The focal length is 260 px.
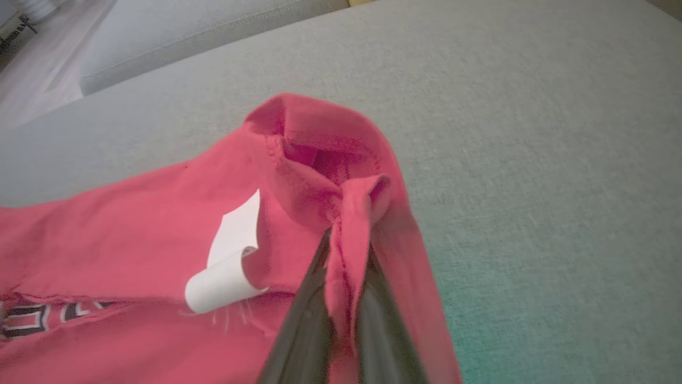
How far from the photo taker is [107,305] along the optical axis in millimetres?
146

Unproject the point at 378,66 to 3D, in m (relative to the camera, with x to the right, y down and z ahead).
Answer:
(0.032, -0.128, 0.226)

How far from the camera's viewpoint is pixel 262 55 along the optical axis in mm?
275

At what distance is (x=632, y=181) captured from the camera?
14.4 centimetres

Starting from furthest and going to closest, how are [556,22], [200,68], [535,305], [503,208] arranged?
[200,68] → [556,22] → [503,208] → [535,305]

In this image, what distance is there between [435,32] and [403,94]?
0.092 meters

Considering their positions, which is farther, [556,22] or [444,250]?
[556,22]

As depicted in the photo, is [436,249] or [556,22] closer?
[436,249]

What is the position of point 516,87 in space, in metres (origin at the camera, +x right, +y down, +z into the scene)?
(0.129, -0.094, 0.190)

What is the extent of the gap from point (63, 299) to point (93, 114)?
24.6cm

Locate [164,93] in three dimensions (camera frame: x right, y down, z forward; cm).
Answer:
(-18.9, -12.8, 27.4)

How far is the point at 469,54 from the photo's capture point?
21.6 cm

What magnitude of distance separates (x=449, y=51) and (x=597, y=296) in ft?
0.681

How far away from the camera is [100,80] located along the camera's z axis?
0.479m

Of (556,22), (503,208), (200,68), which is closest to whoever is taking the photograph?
(503,208)

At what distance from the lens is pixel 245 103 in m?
0.232

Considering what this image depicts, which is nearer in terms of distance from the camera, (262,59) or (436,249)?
(436,249)

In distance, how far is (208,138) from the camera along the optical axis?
0.217 m

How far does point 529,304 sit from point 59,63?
97.70 inches

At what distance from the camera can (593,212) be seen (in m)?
0.141

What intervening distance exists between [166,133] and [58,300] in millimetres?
150

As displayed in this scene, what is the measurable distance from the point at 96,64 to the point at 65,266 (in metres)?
0.529

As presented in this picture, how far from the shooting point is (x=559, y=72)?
191 millimetres
